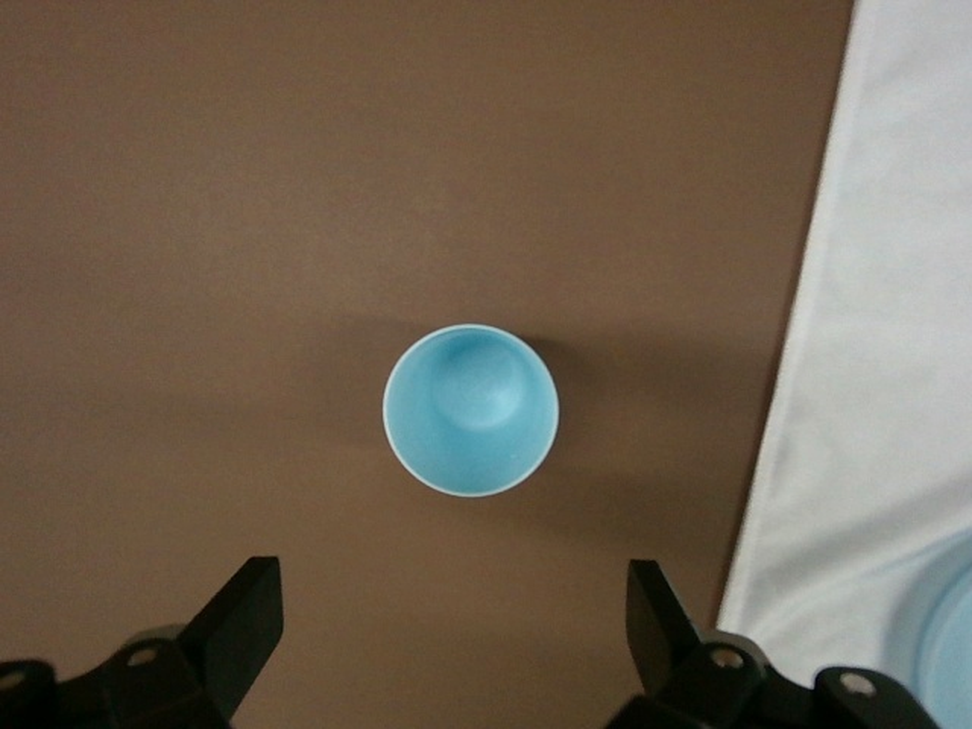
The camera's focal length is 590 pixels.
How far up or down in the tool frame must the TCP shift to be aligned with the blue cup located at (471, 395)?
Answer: Up by 1.3 in
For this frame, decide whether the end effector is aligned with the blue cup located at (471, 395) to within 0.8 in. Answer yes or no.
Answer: No
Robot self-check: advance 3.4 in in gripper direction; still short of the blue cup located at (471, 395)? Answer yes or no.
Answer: Yes
